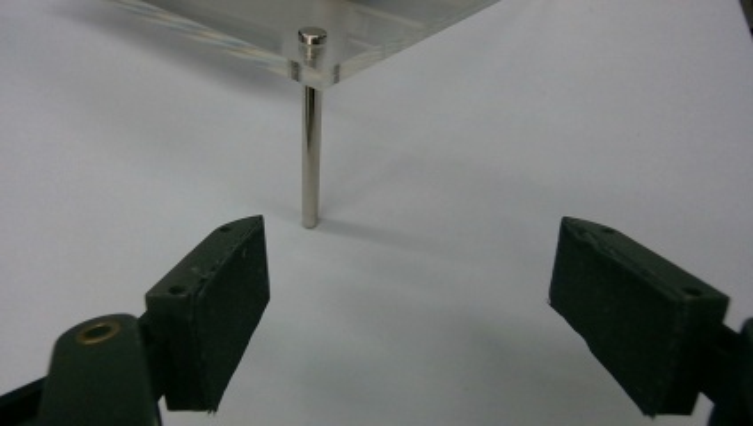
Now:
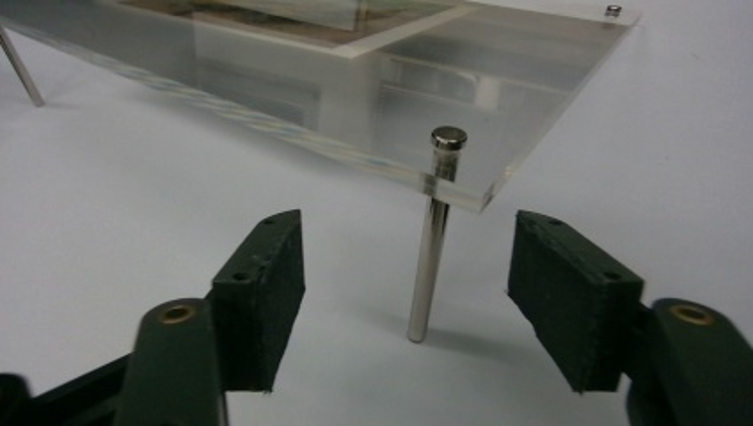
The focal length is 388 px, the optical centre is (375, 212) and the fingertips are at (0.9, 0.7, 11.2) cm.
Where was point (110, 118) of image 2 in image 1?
[39, 32]
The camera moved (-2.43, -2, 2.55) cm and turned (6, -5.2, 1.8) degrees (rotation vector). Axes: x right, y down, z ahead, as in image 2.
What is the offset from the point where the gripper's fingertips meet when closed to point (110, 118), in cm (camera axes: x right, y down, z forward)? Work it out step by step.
Same point in image 1: (39, 32)
Lens distortion: small
With the camera's turn undone = (39, 32) rotated by (-6, 5.2, -1.8) degrees = (103, 98)
Parallax in y = 98 - 118 = -20 px
Pixels from centre = 98 - 212 = -114 px
Depth = (focal length · move down - pixels from centre · move ahead) / parallax = (388 · (-2) - (-114) · 2.55) / (-20) = (-776 - (-290.7)) / (-20) = -485.3 / (-20) = 24.3 cm
Right of the camera ≈ -16.8 cm
Down from the camera ≈ -6.0 cm
Offset = (right, down, depth) - fingertips = (-16.8, -6.0, 24.3) - (0.9, 0.7, 11.2) = (-17.7, -6.7, 13.1) cm
Between the fingers? no
